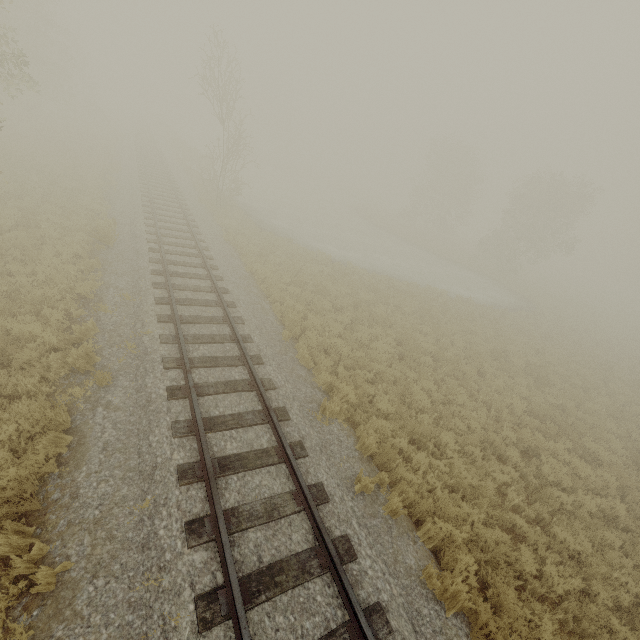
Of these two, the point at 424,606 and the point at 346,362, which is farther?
the point at 346,362

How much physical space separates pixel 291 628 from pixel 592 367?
21.7m

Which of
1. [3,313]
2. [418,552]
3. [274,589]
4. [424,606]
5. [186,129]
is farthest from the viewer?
[186,129]

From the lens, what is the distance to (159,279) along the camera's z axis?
1095cm

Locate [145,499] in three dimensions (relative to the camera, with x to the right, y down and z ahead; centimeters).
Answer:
(-281, 289, 515)

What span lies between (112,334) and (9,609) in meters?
5.50

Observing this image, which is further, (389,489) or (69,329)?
(69,329)

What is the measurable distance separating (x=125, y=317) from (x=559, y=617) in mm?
11750

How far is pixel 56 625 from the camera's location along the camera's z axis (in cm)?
380

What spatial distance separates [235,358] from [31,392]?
4.19 m

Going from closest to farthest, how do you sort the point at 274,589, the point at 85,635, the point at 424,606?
the point at 85,635 → the point at 274,589 → the point at 424,606

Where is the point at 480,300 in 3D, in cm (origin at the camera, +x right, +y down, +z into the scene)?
(1288, -156, 2567)

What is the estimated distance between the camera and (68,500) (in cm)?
492

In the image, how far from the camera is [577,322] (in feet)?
92.6

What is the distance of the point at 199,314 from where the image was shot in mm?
9906

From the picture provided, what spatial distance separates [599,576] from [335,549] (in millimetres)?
6064

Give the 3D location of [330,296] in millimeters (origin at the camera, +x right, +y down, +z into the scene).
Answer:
(510, -1142, 15555)

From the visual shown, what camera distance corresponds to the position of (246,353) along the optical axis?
339 inches

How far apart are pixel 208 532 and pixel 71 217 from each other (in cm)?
1435

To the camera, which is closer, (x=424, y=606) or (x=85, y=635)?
(x=85, y=635)
